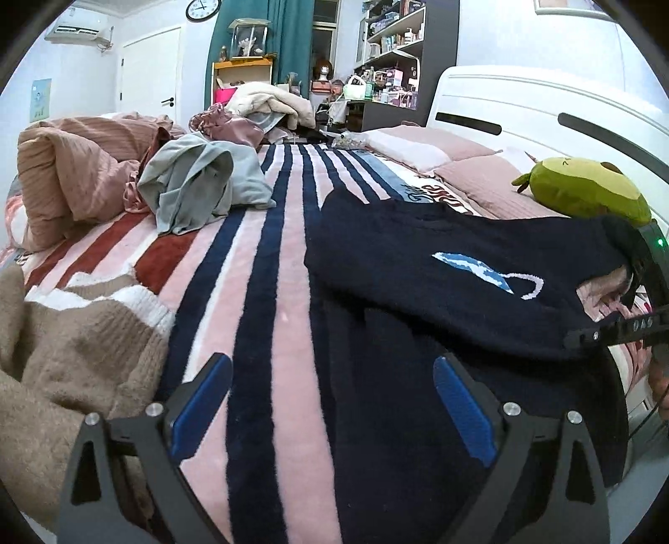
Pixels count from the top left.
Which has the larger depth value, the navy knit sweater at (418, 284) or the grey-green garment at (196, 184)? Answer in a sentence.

Of the navy knit sweater at (418, 284) and the grey-green garment at (196, 184), the more remote from the camera is the grey-green garment.

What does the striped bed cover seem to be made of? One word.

Fabric

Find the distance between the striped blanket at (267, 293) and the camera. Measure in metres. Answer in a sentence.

The striped blanket at (267, 293) appears at a camera distance of 0.259 m.

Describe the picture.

A gripper with blue-padded fingers is held over a messy bed with a striped blanket, a dark top, pillows and other rumpled clothes and bedding.

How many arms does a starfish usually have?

Usually five

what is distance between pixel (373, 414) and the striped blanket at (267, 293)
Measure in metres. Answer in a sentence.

The 3D distance between pixel (373, 414) and the striped blanket at (267, 293) comes to 0.163 m.

